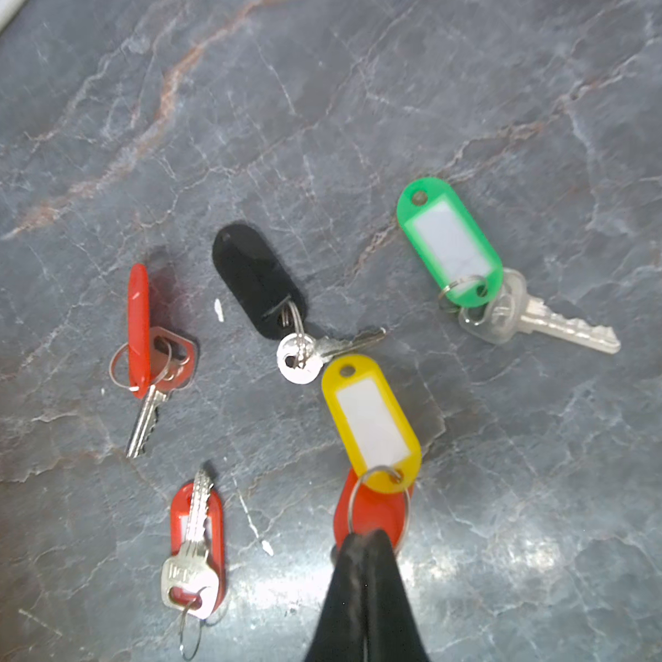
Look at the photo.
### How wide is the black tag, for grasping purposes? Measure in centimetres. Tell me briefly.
The black tag: about 2.2 centimeters.

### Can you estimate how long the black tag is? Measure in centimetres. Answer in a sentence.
I'd say 4.8 centimeters.

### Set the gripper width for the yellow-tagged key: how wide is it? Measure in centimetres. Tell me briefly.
2.1 centimeters wide.

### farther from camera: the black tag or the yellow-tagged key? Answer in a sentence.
It would be the black tag.

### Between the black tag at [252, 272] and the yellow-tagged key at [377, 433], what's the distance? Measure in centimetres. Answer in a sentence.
I'd say 7.5 centimeters.

